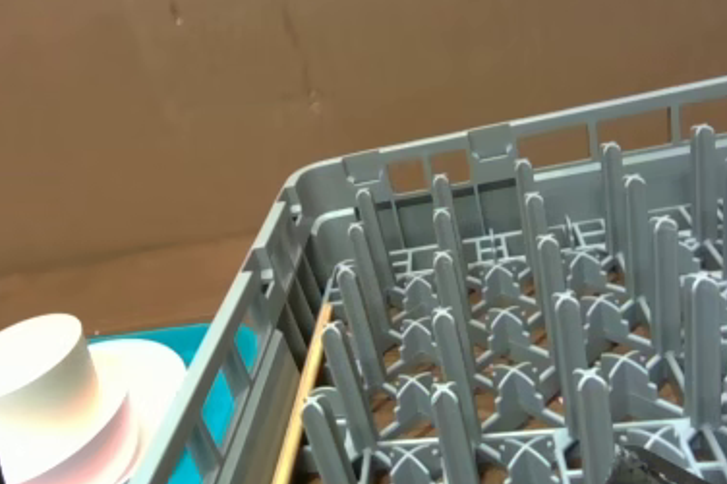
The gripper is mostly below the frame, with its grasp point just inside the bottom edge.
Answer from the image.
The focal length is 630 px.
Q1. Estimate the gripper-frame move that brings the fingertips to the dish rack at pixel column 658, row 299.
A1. Right 182 mm, then down 87 mm, then forward 211 mm

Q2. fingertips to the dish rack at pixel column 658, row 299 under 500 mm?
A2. Yes

